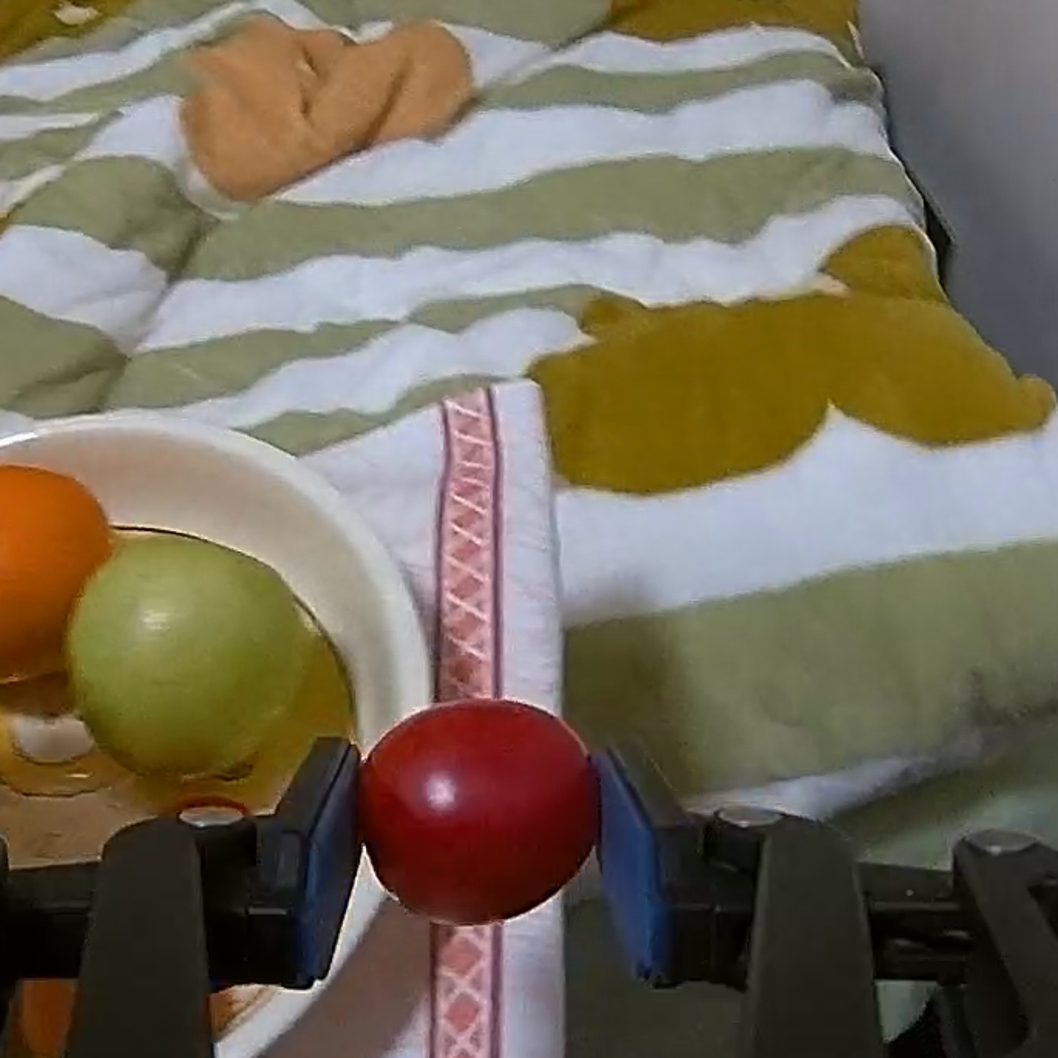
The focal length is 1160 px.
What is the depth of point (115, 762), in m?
0.267
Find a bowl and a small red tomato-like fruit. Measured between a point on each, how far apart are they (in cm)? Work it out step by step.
Bowl: pixel (158, 473), depth ≈ 30.5 cm
Small red tomato-like fruit: pixel (474, 794), depth ≈ 12.8 cm
Gap in the image plane ≈ 9.4 cm
Depth gap = 30.5 - 12.8 = 17.7 cm
Total distance = sqrt(gap in the image plane^2 + depth gap^2) = sqrt(9.4^2 + 17.7^2) = 20.0 cm
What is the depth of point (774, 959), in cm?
7.5
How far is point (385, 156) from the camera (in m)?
0.791
